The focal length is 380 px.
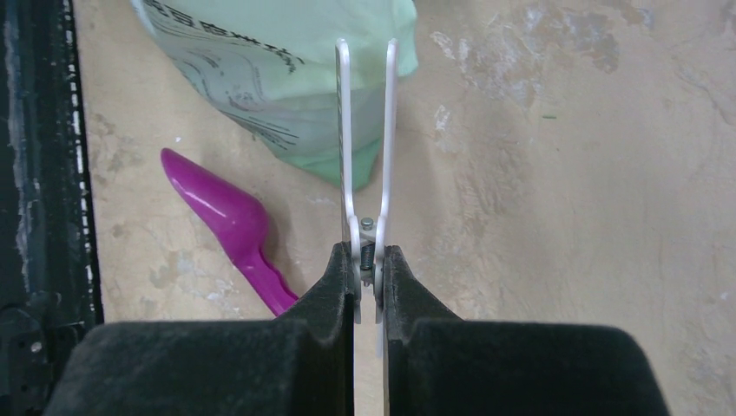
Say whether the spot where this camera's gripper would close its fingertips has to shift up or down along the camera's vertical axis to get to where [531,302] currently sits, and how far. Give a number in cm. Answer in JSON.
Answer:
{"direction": "down", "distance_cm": 6.2}

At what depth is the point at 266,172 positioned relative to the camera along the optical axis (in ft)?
1.19

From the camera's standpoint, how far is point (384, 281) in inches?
4.18

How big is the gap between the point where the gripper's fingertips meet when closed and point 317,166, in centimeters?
16.8

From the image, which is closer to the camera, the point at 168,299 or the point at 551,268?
the point at 551,268

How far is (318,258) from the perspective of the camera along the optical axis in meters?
0.35

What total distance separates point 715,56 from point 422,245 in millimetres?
315

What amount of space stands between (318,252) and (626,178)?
28.4 cm

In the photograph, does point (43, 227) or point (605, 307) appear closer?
point (605, 307)

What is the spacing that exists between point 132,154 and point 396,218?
0.27 metres

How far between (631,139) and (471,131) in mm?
142

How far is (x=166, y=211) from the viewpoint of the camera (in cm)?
36.6

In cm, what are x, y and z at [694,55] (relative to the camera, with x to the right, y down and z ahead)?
(29.0, -14.4, 33.8)

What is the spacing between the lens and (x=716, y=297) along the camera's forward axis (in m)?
0.32

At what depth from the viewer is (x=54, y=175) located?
37.4 centimetres

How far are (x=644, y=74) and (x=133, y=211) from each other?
502mm

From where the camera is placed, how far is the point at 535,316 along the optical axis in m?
0.33

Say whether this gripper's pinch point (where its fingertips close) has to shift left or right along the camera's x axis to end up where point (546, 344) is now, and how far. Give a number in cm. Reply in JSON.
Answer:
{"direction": "right", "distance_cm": 1.7}

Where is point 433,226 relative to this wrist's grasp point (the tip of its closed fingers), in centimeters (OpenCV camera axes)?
(5.4, -0.4, 19.3)

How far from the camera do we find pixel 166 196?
0.37 m

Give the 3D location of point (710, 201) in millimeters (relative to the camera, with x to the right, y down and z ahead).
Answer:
(292, -11, 325)

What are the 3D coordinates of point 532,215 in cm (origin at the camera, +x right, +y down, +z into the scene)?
(14.1, 0.1, 33.6)

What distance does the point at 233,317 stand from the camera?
35.0 cm

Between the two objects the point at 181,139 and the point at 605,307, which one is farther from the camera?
the point at 181,139
